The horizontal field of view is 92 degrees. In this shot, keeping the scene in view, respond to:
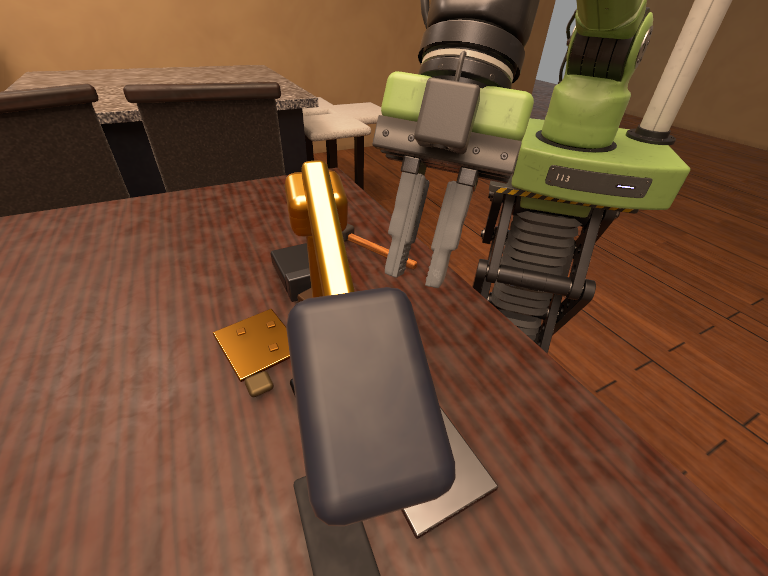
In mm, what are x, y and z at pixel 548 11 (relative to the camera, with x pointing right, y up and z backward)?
(1791, 3011, -4060)

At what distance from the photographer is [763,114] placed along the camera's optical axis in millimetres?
4339

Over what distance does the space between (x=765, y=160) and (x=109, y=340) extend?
5998 mm

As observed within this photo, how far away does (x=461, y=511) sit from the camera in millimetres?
477

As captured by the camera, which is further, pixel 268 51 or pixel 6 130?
pixel 268 51

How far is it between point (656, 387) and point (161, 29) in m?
3.752

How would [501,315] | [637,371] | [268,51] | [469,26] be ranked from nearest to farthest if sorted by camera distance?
[469,26] → [501,315] → [637,371] → [268,51]

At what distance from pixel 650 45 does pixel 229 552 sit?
23.271ft

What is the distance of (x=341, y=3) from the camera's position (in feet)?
10.221

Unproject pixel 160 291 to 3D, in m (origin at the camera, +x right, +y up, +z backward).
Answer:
(-0.483, -0.008, -0.806)

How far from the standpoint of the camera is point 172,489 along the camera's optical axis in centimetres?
49.0

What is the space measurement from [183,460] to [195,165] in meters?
1.159

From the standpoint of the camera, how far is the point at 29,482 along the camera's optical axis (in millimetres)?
490

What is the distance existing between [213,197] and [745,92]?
616.5 centimetres

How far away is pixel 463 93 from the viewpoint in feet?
0.704

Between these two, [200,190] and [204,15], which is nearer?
[200,190]

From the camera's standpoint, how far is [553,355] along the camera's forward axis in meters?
1.712

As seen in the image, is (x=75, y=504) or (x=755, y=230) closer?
(x=75, y=504)

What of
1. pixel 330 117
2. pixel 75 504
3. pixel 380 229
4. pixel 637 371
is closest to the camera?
pixel 75 504

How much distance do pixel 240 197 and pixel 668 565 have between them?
1.248 metres

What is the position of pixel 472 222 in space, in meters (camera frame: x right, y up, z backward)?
(0.642, 0.475, -2.703)

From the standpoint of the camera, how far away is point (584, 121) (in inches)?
26.08

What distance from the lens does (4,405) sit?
1.894 feet
